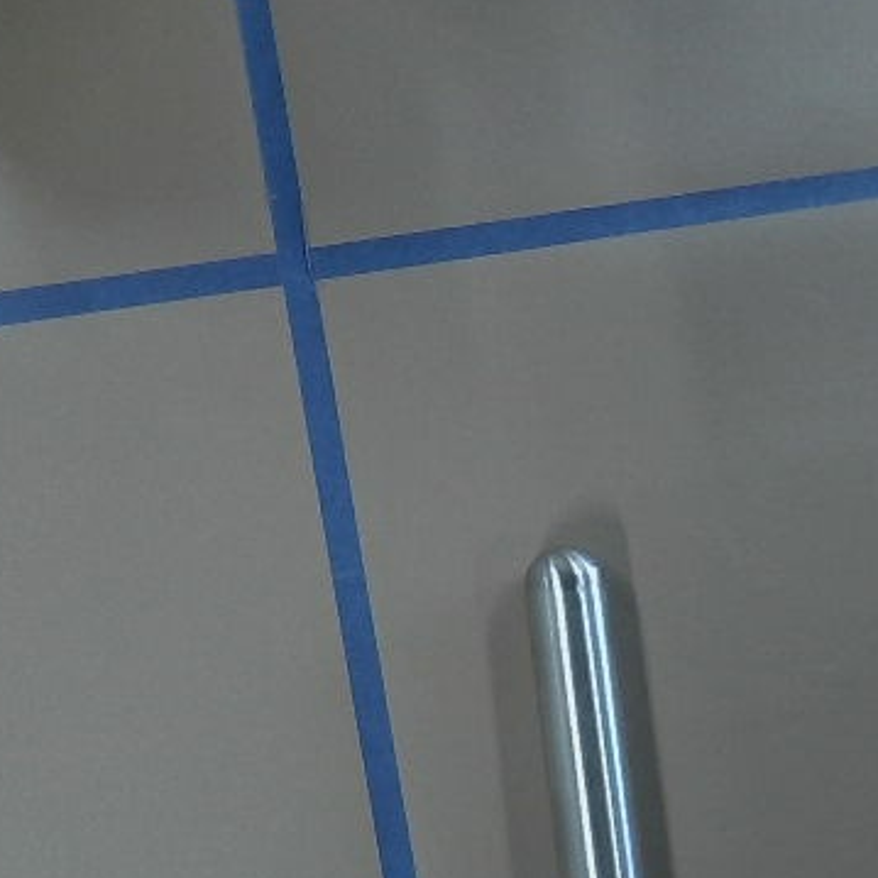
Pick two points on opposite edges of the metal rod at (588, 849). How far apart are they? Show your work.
Physical size ≈ 2.2 cm
Edge pixels: (560, 853), (636, 844)
Size in pixels = √((636 − 560)² + (853 − 844)²) = 77 px
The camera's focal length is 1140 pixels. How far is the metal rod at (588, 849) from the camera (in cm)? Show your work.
Distance = focal length × physical size ÷ size in pixels = 1140 × 2.2 ÷ 77 = 32.6 cm
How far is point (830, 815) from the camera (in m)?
0.355
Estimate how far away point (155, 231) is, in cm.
33.5
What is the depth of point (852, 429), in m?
0.354
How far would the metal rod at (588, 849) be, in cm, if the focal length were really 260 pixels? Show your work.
Distance = focal length × physical size ÷ size in pixels = 260 × 2.2 ÷ 77 = 7.4 cm
